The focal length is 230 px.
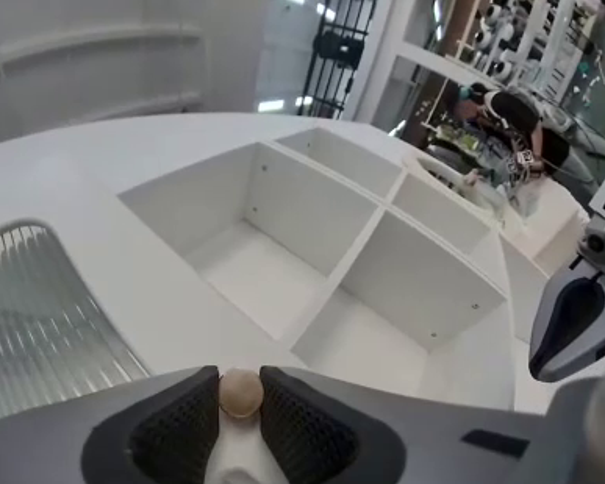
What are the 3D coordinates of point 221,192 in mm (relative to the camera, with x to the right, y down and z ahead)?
(-179, -114, 505)

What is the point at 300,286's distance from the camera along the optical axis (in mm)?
573

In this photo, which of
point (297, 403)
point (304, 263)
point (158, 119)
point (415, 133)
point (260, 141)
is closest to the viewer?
point (297, 403)

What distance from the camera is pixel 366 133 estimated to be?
6.348 ft

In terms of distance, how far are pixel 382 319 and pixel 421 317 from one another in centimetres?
9.4

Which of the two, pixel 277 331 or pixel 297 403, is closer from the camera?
pixel 297 403

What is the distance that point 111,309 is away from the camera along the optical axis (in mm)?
104

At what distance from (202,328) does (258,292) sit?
412mm

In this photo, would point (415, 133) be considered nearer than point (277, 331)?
No

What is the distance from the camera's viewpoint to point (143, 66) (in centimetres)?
272.1

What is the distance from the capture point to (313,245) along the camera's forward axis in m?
0.597

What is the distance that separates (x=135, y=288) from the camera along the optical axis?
4.50 inches

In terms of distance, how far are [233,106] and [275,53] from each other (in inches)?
55.16

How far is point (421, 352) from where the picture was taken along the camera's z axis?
0.552m

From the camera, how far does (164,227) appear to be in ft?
1.302

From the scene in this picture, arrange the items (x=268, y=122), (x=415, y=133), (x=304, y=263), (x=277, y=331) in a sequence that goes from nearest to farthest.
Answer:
(x=277, y=331) → (x=304, y=263) → (x=268, y=122) → (x=415, y=133)

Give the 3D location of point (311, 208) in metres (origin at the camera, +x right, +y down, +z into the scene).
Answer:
(0.022, -0.077, 0.548)

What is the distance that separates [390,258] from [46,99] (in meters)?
4.189

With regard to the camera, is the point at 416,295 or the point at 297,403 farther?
the point at 416,295

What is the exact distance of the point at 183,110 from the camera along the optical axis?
12.878ft

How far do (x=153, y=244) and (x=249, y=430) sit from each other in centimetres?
12.7

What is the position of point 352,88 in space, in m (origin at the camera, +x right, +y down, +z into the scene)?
(0.863, -2.337, 3.389)

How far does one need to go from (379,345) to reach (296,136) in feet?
1.874
